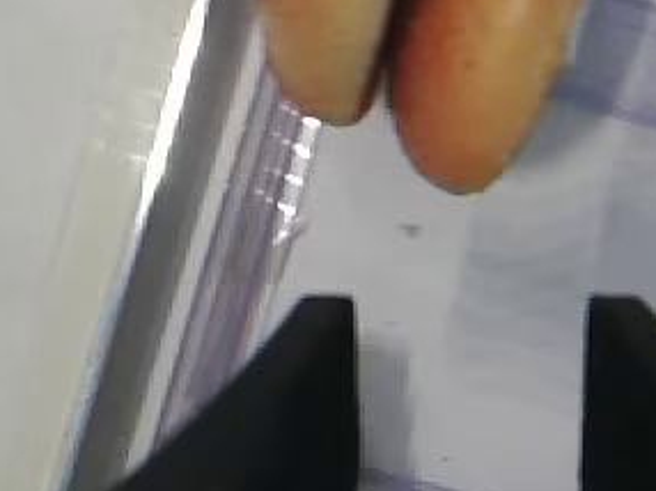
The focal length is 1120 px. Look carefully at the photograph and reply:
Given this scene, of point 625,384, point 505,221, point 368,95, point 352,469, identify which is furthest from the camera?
point 505,221

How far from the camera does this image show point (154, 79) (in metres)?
0.319

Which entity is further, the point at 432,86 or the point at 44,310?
the point at 44,310

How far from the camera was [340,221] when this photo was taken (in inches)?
12.51

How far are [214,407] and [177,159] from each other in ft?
0.731

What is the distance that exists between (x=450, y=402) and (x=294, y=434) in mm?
233

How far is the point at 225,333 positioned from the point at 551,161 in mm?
104

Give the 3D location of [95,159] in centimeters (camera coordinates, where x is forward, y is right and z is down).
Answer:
(32.5, -6.5, -2.5)

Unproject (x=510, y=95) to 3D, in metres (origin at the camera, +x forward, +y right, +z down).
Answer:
(0.218, 0.036, -0.030)

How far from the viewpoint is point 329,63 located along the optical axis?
0.226 meters

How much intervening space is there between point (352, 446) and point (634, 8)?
0.689ft

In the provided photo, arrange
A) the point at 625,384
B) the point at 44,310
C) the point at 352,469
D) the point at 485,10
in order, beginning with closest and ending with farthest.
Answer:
the point at 625,384 < the point at 352,469 < the point at 485,10 < the point at 44,310

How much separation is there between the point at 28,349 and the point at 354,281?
93mm

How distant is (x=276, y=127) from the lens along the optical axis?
0.318 m

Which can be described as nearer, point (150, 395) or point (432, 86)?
point (432, 86)

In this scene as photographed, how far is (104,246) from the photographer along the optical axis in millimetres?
327

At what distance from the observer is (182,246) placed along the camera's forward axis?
0.325 metres

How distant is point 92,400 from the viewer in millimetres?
312

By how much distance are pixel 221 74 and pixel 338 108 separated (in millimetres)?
89

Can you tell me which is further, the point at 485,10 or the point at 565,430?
the point at 565,430

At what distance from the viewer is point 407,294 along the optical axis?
31.7cm

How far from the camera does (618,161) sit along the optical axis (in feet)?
0.994

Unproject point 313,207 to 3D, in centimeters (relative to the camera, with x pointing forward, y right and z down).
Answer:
(31.9, -0.4, -1.1)
